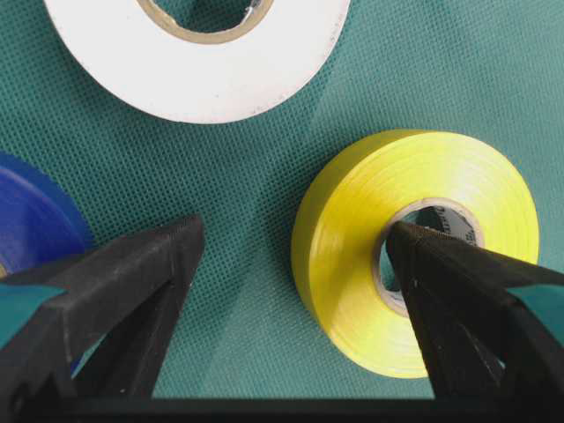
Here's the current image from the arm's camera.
[request] Where along the depth axis is the surface at (27, 211), counting from the camera? Answer in millimetres. Answer in a sentence.
[reply] The distance from the camera to the surface at (27, 211) is 134 millimetres.
[request] Depth estimate for the surface at (203, 205), please. Answer in millimetres. Answer in a sentence.
[reply] The surface at (203, 205) appears at a camera distance of 163 millimetres.
[request] Tell me: the surface at (347, 336) or the surface at (126, 320), which is nearer the camera? Answer in a sentence.
[reply] Looking at the surface at (347, 336) and the surface at (126, 320), the camera sits closer to the surface at (126, 320).
[request] Work out how far the surface at (27, 211) is from the surface at (347, 336). Answer in millimetres. Answer in a sentence.
[reply] A straight line from the surface at (27, 211) to the surface at (347, 336) would be 93 millimetres long.
